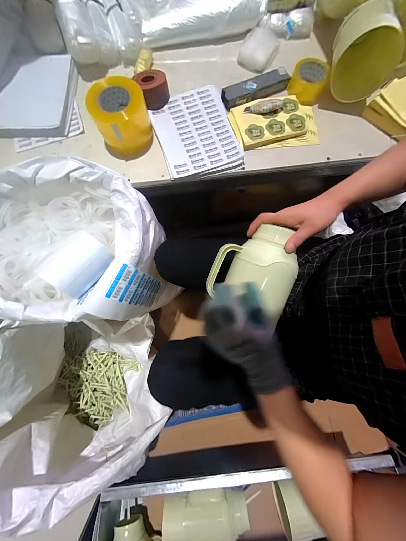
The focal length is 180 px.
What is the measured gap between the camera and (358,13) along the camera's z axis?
473mm

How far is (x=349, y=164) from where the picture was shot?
533 mm

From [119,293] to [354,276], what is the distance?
39.2 centimetres

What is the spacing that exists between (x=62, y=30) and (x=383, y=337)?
1.053 meters

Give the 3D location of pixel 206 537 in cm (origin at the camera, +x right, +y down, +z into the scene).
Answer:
(1.0, 77.4, 53.3)

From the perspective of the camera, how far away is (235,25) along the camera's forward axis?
0.575 meters

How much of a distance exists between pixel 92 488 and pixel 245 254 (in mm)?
741

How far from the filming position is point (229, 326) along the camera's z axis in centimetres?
26.4

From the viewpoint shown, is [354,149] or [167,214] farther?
[167,214]

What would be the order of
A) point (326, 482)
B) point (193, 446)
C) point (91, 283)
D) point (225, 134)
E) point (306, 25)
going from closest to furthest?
point (326, 482)
point (91, 283)
point (225, 134)
point (306, 25)
point (193, 446)

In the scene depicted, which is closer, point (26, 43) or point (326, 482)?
point (326, 482)

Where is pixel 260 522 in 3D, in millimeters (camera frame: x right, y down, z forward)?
(181, 794, 579)

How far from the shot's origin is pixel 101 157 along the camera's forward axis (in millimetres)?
507

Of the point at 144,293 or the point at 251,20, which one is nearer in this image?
the point at 144,293

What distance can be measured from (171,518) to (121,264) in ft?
2.529

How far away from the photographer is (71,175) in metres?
0.394

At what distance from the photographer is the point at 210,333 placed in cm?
28.6

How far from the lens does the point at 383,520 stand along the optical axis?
208 millimetres

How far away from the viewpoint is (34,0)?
0.583m

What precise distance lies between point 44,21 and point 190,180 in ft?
2.327

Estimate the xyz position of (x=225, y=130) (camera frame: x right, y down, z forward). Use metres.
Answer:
(0.064, -0.391, 0.515)

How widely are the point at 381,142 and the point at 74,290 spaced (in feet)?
2.855

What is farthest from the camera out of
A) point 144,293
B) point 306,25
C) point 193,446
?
point 193,446
